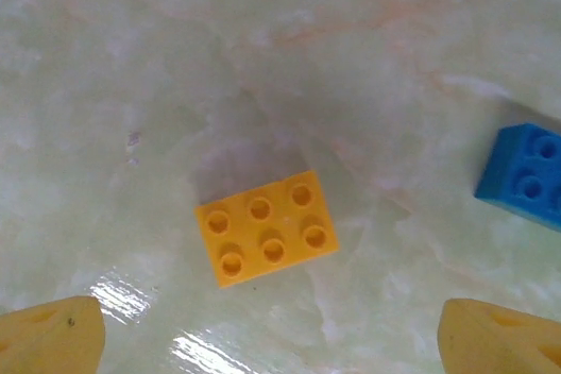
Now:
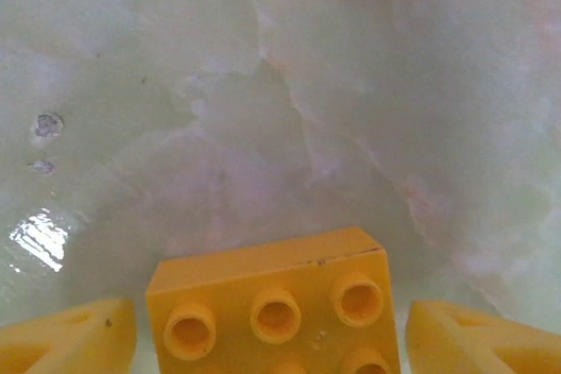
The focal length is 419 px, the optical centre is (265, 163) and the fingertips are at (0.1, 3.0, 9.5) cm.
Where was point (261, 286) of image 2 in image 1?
[251, 196]
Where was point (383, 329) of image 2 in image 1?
[318, 209]
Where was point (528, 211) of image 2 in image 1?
[412, 147]
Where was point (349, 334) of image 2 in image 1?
[300, 214]
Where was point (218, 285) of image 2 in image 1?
[229, 199]
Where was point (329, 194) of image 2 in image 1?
[289, 154]
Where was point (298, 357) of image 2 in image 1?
[276, 231]
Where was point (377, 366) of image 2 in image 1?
[320, 230]
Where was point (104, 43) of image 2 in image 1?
[157, 92]
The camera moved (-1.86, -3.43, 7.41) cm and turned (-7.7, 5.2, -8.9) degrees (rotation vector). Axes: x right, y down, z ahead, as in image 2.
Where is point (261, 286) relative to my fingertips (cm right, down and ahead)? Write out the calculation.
In image 1: (251, 196)
Lens distortion: small
Without the rotation = (251, 196) rotated by (7.7, -5.2, 8.9) degrees = (212, 134)
Shift in y = 134 − 286 = -152 px
Pixels from centre = 134 − 163 = -29 px
Depth = (focal length × move down − pixels from centre × move ahead) / shift = (419 × (-3.43) − (-29) × 7.41) / (-152) = (-1437.17 − (-214.89)) / (-152) = -1222.28 / (-152) = 8.0 cm
Right of the camera = (x − centre x) × depth / focal length = (261 − 265) × 8.0 / 419 = -0.1 cm
Down from the camera = (y − centre y) × depth / focal length = (286 − 163) × 8.0 / 419 = 2.3 cm
Offset = (right, down, depth) − fingertips = (-0.1, 2.3, 8.0) − (0.1, 3.0, 9.5) = (-0.2, -0.7, -1.5) cm
Between the fingers? maybe
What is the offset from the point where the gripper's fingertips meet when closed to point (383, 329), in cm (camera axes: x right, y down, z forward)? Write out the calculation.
In image 1: (318, 209)
Lens distortion: small
Without the rotation = (318, 209) rotated by (7.7, -5.2, 8.9) degrees = (276, 157)
Shift in y = 157 − 329 = -172 px
Pixels from centre = 157 − 163 = -6 px
Depth = (focal length × move down − pixels from centre × move ahead) / shift = (419 × (-3.43) − (-6) × 7.41) / (-172) = (-1437.17 − (-44.46)) / (-172) = -1392.71 / (-172) = 8.1 cm
Right of the camera = (x − centre x) × depth / focal length = (383 − 265) × 8.1 / 419 = 2.3 cm
Down from the camera = (y − centre y) × depth / focal length = (329 − 163) × 8.1 / 419 = 3.2 cm
Offset = (right, down, depth) − fingertips = (2.3, 3.2, 8.1) − (0.1, 3.0, 9.5) = (2.2, 0.2, -1.4) cm
Between the fingers? maybe
